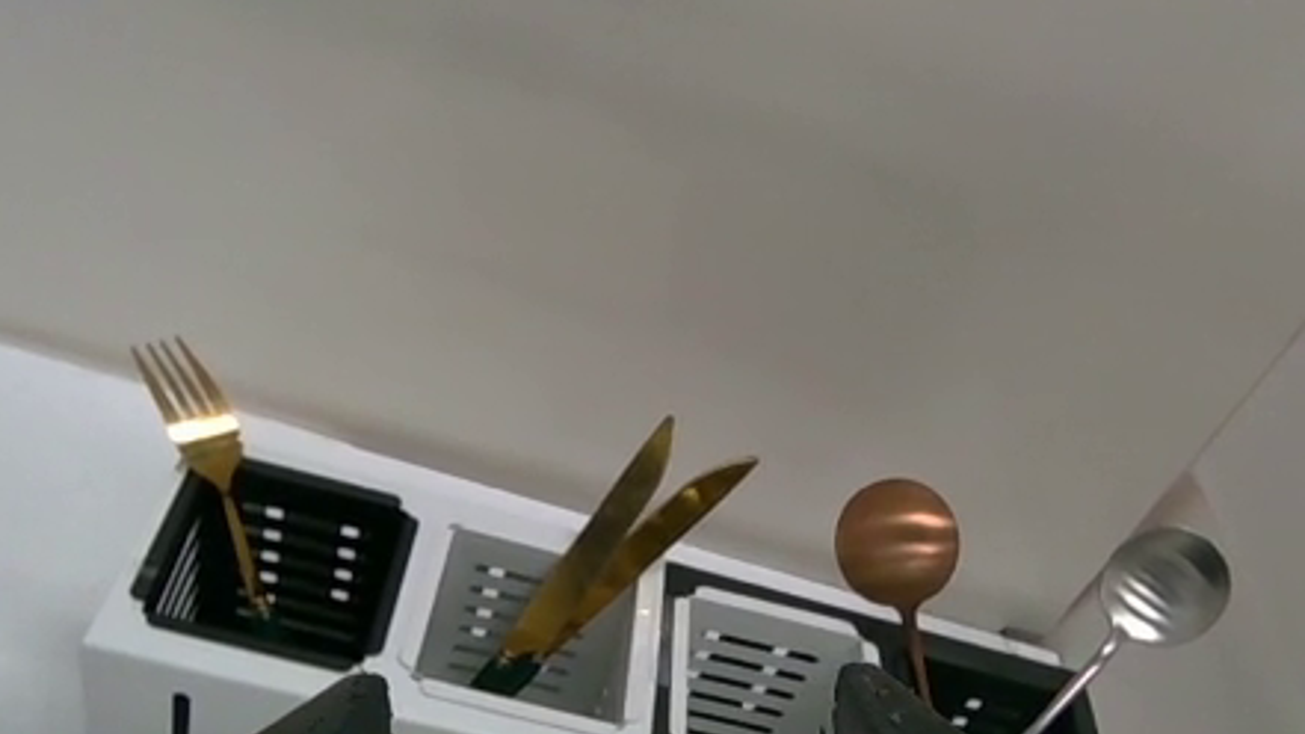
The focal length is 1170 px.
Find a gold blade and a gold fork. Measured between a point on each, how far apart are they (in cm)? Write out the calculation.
Gold blade: pixel (551, 608), depth ~ 44.6 cm
Gold fork: pixel (196, 415), depth ~ 41.9 cm
Gap across the image ~ 14.4 cm
Depth gap = 44.6 - 41.9 = 2.7 cm
Straight-line distance = sqrt(gap across the image**2 + depth gap**2) = sqrt(14.4**2 + 2.7**2) = 14.7 cm
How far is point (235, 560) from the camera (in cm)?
46.1
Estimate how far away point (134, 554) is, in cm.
39.1
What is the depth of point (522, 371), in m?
0.616
